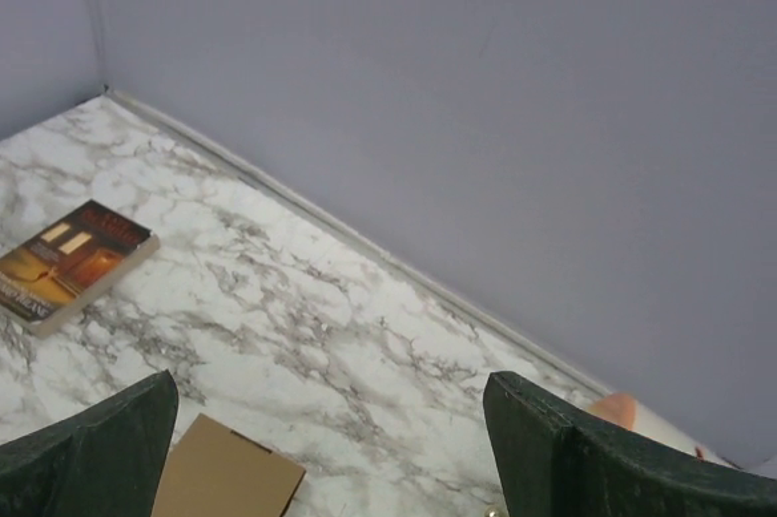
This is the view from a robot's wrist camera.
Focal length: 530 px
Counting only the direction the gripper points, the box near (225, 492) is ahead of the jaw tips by 11.7 cm.
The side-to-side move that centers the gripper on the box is 11.9 cm to the left.
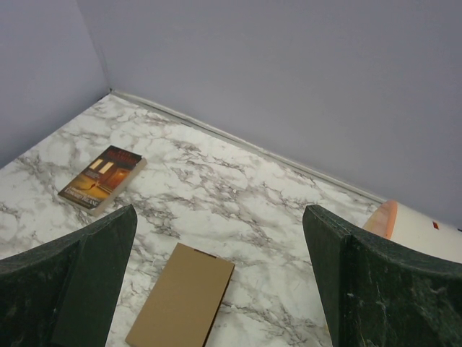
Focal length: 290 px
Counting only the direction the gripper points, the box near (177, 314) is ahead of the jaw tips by 5.3 cm.
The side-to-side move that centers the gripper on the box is 9.3 cm to the left.
